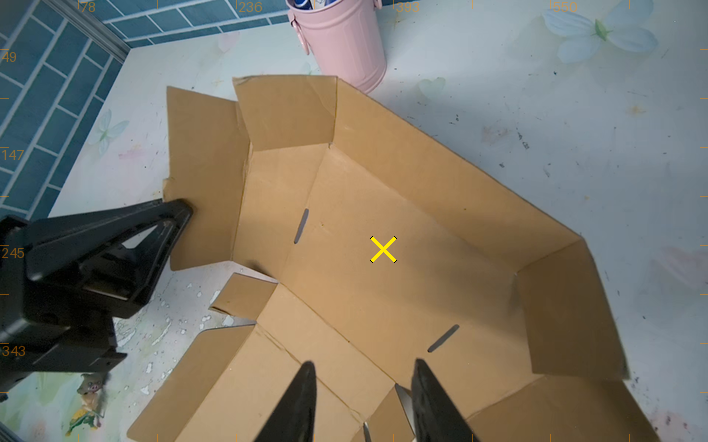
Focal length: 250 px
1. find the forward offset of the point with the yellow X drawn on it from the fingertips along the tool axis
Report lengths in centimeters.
10.8cm.
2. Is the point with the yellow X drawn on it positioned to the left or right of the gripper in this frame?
Right.
